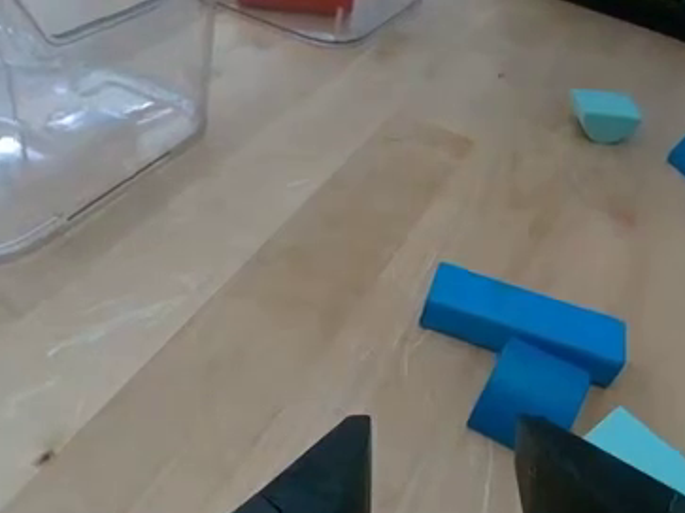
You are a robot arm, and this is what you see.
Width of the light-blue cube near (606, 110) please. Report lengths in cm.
About 3.8 centimetres.
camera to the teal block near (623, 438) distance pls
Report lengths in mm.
The teal block near (623, 438) sits about 190 millimetres away.
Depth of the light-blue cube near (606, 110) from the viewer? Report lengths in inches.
13.7 inches or so.
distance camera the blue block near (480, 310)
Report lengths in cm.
It's 22.3 centimetres away.
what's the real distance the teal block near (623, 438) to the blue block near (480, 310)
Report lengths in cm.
Close to 6.6 centimetres.
